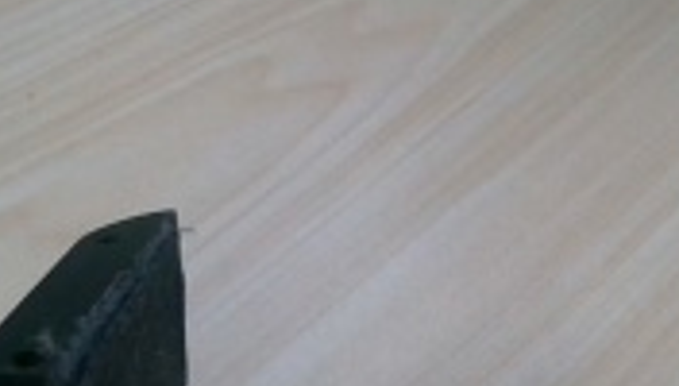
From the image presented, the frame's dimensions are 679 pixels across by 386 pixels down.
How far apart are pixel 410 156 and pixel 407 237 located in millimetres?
27

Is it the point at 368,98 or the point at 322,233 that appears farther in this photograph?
the point at 368,98

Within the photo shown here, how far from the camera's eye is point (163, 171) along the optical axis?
0.21 m

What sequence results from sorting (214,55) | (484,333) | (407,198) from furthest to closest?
(214,55), (407,198), (484,333)

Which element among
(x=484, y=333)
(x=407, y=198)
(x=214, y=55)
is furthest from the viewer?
(x=214, y=55)

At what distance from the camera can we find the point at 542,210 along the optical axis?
8.45 inches

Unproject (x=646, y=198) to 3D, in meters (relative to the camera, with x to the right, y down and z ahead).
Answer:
(0.082, 0.002, 0.220)

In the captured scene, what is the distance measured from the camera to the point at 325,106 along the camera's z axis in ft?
0.76

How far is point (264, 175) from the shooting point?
21.4 cm

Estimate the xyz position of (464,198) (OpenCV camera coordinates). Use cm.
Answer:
(3.3, 0.2, 21.5)

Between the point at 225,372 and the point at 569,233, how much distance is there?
9.3cm

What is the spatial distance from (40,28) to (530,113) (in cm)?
14.1

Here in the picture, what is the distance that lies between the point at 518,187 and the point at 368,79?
0.05 m

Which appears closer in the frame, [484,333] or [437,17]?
[484,333]

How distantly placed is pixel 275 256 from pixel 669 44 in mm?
149

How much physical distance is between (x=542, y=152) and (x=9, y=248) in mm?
137

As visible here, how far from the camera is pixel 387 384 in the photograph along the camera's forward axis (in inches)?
7.09

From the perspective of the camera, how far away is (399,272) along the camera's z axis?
0.20 m

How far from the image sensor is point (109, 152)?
0.21 m

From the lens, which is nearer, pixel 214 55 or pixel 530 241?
pixel 530 241

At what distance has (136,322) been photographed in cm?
8.4

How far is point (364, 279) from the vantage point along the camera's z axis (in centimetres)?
19.6

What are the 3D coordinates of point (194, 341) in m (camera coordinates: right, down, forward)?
(-0.031, 0.032, 0.183)
